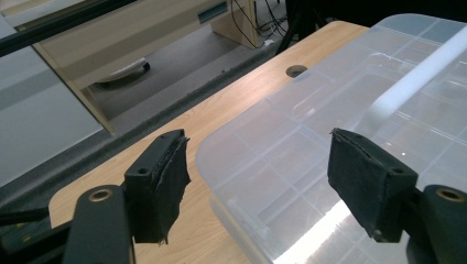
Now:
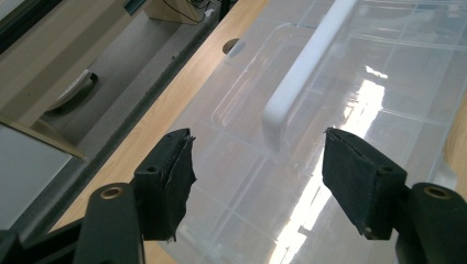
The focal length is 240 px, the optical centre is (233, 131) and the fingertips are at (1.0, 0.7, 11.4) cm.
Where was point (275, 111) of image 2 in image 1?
[385, 107]
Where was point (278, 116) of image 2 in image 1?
[386, 111]
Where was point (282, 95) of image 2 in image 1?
[394, 95]
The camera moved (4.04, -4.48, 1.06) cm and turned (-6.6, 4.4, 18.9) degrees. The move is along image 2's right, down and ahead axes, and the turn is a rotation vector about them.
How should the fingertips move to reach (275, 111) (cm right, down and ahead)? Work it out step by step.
In image 1: (385, 107)
Lens distortion: small
With the camera's turn undone = (385, 107) rotated by (6.6, -4.4, -18.9) degrees = (345, 36)
Parallax in y = 36 - 111 = -75 px
Pixels from centre = 36 - 131 = -95 px
Depth = (focal length * move down - pixels from centre * move ahead) / parallax = (240 * (-4.48) - (-95) * 1.06) / (-75) = (-1075.2 - (-100.7)) / (-75) = -974.5 / (-75) = 13.0 cm
Right of the camera = (x - centre x) * depth / focal length = (275 - 233) * 13.0 / 240 = 2.3 cm
Down from the camera = (y - centre y) * depth / focal length = (111 - 131) * 13.0 / 240 = -1.1 cm
From the fingertips = (right, down, depth) - fingertips = (2.3, -1.1, 13.0) - (1.0, 0.7, 11.4) = (1.3, -1.8, 1.6) cm
Between the fingers? no
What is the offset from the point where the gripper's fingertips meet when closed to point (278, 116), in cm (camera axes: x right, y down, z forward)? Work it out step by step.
In image 1: (386, 111)
Lens distortion: small
With the camera's turn undone = (386, 111) rotated by (6.6, -4.4, -18.9) degrees = (347, 40)
Parallax in y = 40 - 116 = -76 px
Pixels from centre = 40 - 131 = -91 px
Depth = (focal length * move down - pixels from centre * move ahead) / parallax = (240 * (-4.48) - (-91) * 1.06) / (-76) = (-1075.2 - (-96.46)) / (-76) = -978.74 / (-76) = 12.9 cm
Right of the camera = (x - centre x) * depth / focal length = (278 - 233) * 12.9 / 240 = 2.4 cm
Down from the camera = (y - centre y) * depth / focal length = (116 - 131) * 12.9 / 240 = -0.8 cm
From the fingertips = (right, down, depth) - fingertips = (2.4, -0.8, 12.9) - (1.0, 0.7, 11.4) = (1.4, -1.5, 1.5) cm
Between the fingers? no
